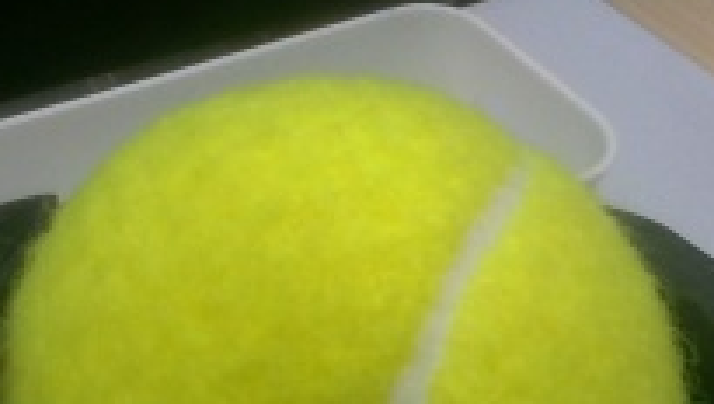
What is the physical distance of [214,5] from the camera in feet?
4.14

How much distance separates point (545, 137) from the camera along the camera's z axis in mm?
247

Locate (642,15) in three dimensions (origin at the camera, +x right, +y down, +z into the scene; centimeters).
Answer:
(17.3, -11.5, 49.8)

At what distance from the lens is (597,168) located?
0.696 feet

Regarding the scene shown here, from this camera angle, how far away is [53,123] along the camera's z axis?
0.725ft

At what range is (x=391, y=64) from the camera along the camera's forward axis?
0.27 m

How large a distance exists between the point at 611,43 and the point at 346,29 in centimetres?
22.9

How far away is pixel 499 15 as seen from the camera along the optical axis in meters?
0.45

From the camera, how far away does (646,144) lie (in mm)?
375

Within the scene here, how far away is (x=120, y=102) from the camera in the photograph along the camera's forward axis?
0.23m

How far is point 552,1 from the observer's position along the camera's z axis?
18.30 inches

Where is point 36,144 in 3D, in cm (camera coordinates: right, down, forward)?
(-9.9, -1.8, 22.2)

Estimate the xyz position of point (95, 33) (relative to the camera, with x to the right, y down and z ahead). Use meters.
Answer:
(-0.426, -0.277, 1.184)
